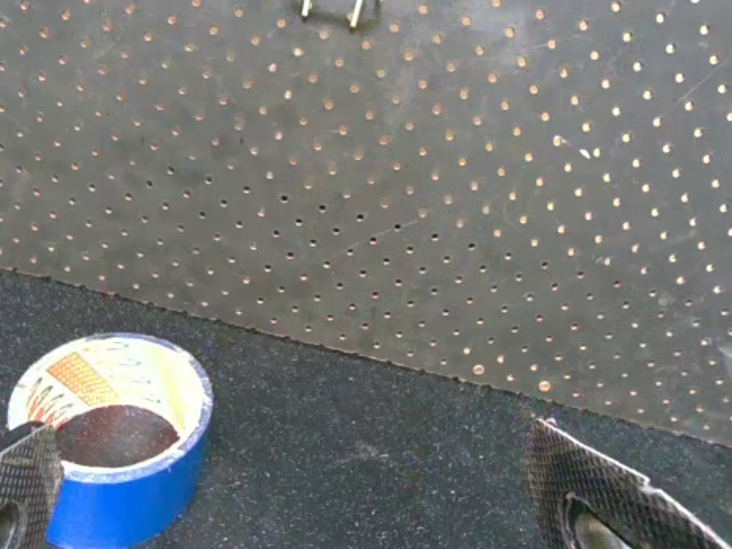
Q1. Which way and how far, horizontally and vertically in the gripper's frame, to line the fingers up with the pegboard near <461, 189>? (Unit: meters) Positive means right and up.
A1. (0.103, -0.036)

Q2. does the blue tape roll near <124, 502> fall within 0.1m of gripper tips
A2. No

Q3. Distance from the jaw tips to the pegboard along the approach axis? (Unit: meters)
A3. 0.244

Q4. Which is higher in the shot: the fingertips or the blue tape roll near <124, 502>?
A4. The fingertips

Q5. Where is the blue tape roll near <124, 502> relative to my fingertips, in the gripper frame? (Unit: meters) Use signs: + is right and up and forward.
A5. (-0.071, -0.108, 0.065)

